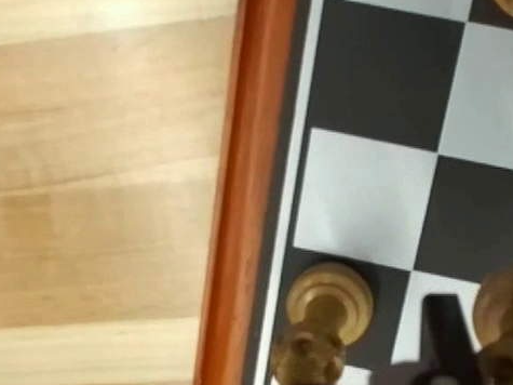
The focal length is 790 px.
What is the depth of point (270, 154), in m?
0.257
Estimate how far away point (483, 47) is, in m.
0.235
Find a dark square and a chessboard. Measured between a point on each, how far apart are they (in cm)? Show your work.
Dark square: at (493, 202), depth ≈ 25.1 cm
Chessboard: at (444, 178), depth ≈ 25.1 cm
Difference in the image plane ≈ 1.7 cm
Depth difference = 25.1 - 25.1 = 0.0 cm
Total distance = √(difference in the image plane² + depth difference²) = √(1.7² + 0.0²) = 1.7 cm
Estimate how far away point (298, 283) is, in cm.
26.0
